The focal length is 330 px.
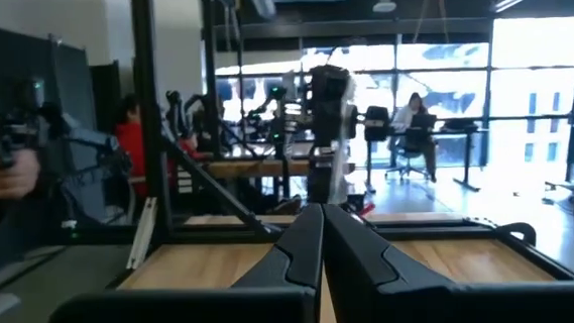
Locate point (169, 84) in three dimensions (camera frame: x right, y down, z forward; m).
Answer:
(-1.291, -0.855, 3.670)

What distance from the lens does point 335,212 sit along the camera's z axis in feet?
0.316

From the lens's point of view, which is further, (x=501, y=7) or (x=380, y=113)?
(x=501, y=7)

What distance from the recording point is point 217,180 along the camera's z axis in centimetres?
179.0

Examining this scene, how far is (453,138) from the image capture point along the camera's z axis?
4312 millimetres

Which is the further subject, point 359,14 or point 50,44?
point 359,14

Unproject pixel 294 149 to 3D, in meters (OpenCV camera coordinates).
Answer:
(0.042, -0.065, 1.845)

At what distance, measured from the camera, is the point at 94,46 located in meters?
3.468

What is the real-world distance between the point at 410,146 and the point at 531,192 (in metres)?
1.451

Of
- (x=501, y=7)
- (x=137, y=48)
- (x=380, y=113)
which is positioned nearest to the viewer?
(x=380, y=113)

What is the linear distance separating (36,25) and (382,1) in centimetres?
383.3

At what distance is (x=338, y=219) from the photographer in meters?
0.091

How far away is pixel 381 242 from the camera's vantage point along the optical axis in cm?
7.5

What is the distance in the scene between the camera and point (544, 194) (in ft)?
11.450

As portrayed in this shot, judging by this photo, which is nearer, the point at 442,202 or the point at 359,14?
the point at 442,202

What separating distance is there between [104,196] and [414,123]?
12.150ft

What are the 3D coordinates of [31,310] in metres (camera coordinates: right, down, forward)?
(-0.378, 0.221, 0.492)

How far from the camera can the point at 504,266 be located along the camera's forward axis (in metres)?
0.554

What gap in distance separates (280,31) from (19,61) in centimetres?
296.8

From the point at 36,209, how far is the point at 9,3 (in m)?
3.496

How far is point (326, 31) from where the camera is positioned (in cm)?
444.8

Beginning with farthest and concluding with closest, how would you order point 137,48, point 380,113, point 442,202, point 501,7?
1. point 501,7
2. point 442,202
3. point 137,48
4. point 380,113

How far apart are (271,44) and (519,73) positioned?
10.859ft
